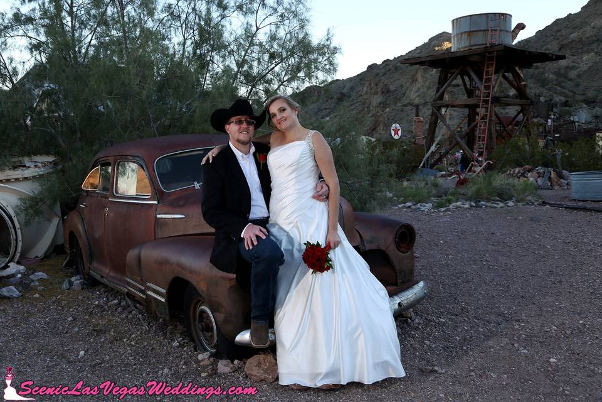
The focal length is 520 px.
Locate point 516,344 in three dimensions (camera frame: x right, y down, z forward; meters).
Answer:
(1.68, 1.11, 4.04)

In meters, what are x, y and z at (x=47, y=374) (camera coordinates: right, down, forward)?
(-1.86, 1.27, 3.81)

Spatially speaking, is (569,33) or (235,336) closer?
(235,336)

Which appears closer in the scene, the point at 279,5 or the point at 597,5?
the point at 279,5

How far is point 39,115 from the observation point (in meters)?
7.96

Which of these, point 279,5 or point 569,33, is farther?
point 569,33

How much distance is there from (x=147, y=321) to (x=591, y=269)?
5.17m

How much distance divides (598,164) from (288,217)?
14.0 m

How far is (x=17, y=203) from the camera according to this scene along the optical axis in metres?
7.05

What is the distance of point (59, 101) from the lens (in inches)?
317

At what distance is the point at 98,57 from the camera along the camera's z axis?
8.20 metres

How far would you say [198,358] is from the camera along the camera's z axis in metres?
3.85

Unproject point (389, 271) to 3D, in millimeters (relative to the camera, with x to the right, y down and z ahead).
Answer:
(742, 589, 4379)

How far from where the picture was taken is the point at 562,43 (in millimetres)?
46781

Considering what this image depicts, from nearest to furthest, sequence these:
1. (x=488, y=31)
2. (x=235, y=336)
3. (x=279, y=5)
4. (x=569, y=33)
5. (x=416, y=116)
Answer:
1. (x=235, y=336)
2. (x=279, y=5)
3. (x=488, y=31)
4. (x=416, y=116)
5. (x=569, y=33)

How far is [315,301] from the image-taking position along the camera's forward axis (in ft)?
11.1

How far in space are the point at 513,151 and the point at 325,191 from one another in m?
15.3

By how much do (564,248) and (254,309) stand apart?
19.0 ft

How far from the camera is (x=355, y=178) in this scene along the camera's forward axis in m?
7.80

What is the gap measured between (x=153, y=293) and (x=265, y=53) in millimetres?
5522

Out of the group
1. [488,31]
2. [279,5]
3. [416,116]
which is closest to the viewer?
[279,5]

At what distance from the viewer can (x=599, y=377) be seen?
11.3ft

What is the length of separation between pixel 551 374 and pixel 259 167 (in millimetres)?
2466
